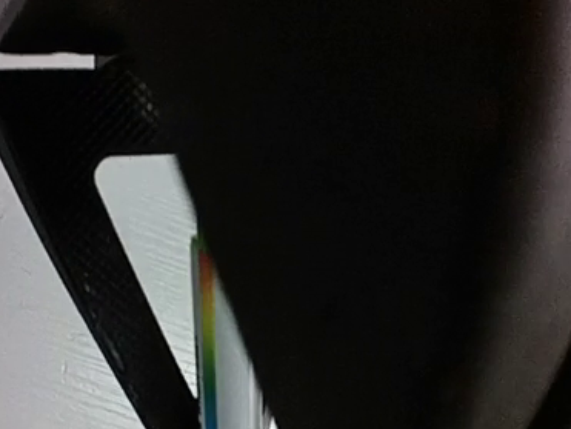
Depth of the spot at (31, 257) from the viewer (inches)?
~9.6 inches
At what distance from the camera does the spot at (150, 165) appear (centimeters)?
~29.2 centimeters
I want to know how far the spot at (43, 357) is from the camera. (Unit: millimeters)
~234 millimeters
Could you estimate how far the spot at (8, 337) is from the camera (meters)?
~0.228 meters
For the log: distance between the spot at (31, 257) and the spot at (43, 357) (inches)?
~2.0 inches
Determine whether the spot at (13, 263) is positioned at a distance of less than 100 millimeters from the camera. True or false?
false
